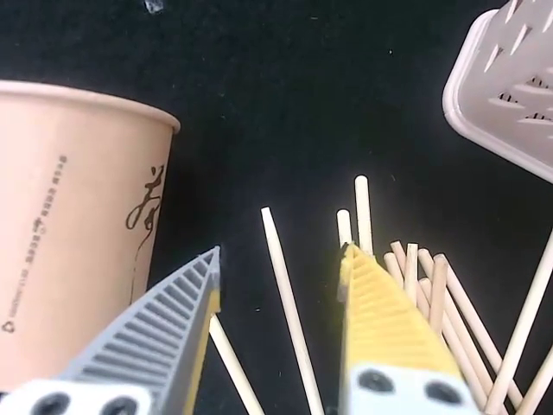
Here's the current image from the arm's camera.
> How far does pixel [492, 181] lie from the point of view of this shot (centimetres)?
Approx. 19.9 cm
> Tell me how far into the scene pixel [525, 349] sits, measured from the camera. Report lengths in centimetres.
Approx. 19.2 cm
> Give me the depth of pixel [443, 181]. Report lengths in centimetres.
Approx. 19.7 cm
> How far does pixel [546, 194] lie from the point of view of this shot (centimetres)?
Approx. 20.1 cm
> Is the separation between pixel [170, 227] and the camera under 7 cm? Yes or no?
No
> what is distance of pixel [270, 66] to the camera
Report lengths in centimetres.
Approx. 19.6 cm
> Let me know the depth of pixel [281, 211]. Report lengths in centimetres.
Approx. 18.9 cm
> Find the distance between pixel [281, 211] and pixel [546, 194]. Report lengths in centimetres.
Approx. 13.7 cm
